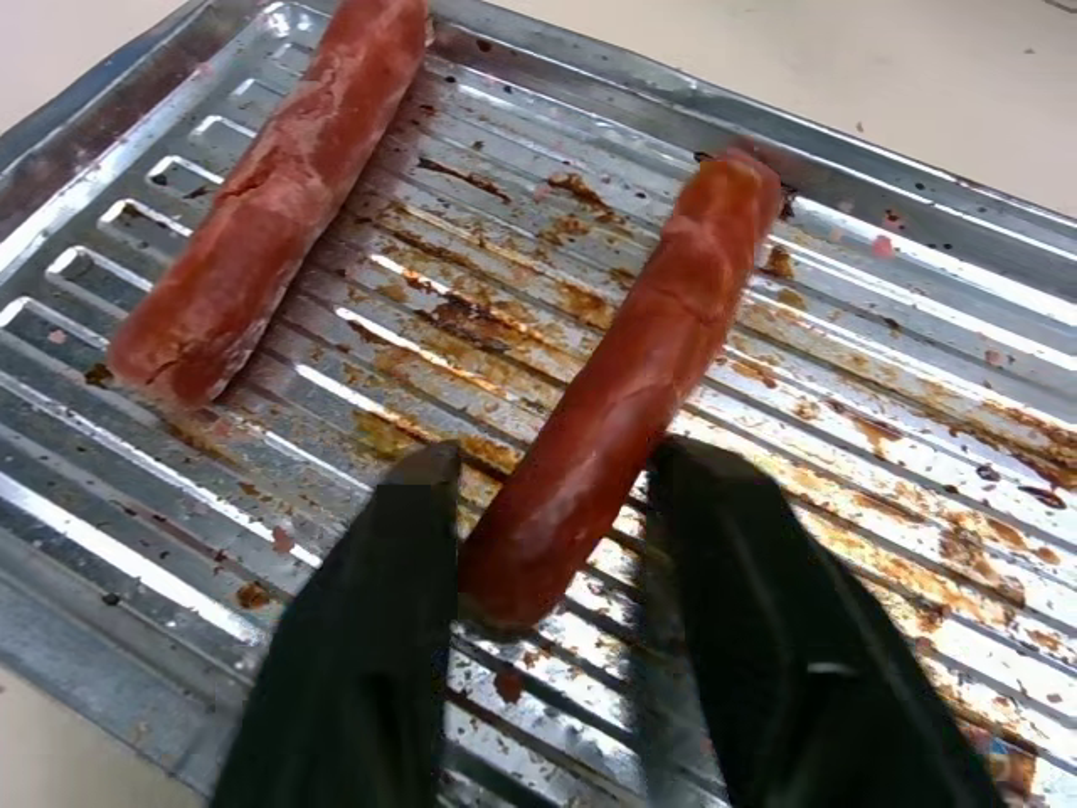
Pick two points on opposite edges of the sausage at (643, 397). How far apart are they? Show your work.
True size ≈ 1.6 cm
Edge pixels: (588, 363), (674, 416)
Size in the image = √((674 - 588)² + (416 - 363)²) = 101 px
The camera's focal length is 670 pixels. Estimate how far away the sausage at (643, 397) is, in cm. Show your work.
Depth = focal length × true size / size in the image = 670 × 1.6 / 101 = 10.6 cm
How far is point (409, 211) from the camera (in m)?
0.128
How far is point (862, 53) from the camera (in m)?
0.164
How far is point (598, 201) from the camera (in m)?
0.131
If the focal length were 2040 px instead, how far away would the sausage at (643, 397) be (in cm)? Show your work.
Depth = focal length × true size / size in the image = 2040 × 1.6 / 101 = 32.3 cm
